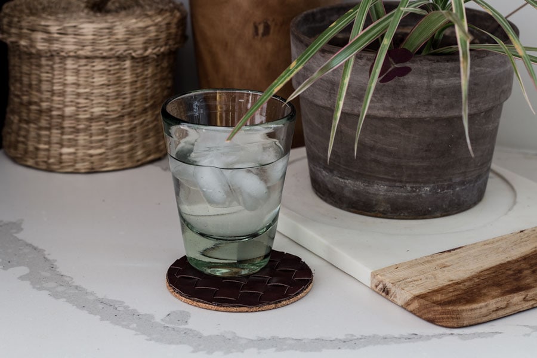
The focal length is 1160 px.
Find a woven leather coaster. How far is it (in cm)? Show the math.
Location: (242, 288)
Opposite edges: (168, 289), (311, 282)
Size in the image = √((311 − 168)² + (289 − 282)²) = 143 px
Actual size ≈ 9.7 cm
Distance from the camera = focal length × actual size / size in the image = 1160 × 9.7 / 143 = 78.7 cm
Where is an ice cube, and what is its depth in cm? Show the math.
Location: (248, 189)
Opposite edges: (232, 170), (262, 204)
Size in the image = √((262 − 232)² + (204 − 170)²) = 45 px
Actual size ≈ 3.0 cm
Distance from the camera = focal length × actual size / size in the image = 1160 × 3.0 / 45 = 77.3 cm
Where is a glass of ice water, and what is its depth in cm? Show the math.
Location: (228, 176)
Opposite edges: (224, 89), (231, 275)
Size in the image = √((231 − 224)² + (275 − 89)²) = 186 px
Actual size ≈ 12.3 cm
Distance from the camera = focal length × actual size / size in the image = 1160 × 12.3 / 186 = 76.7 cm
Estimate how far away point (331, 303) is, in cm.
78.2
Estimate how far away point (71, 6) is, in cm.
105.4
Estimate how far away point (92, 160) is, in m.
1.013
